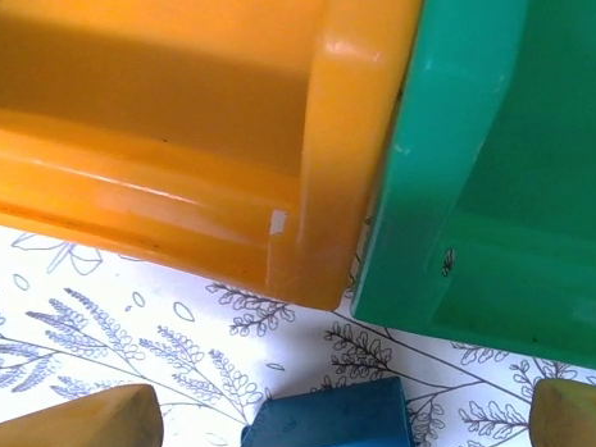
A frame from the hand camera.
(1) Has the yellow-orange bin at <182, 74> got more than 30 centimeters of space between it and the camera?
1. Yes
2. No
Solution: 2
(2) Tell me how far into the scene the point at <360, 418> sits, measured from the camera.
1. 7.4 centimeters
2. 17.9 centimeters
3. 4.8 centimeters
4. 11.5 centimeters
Solution: 4
(3) please estimate depth for the point at <227, 172>
1. 17.3 centimeters
2. 5.1 centimeters
3. 2.8 centimeters
4. 9.4 centimeters
Solution: 4
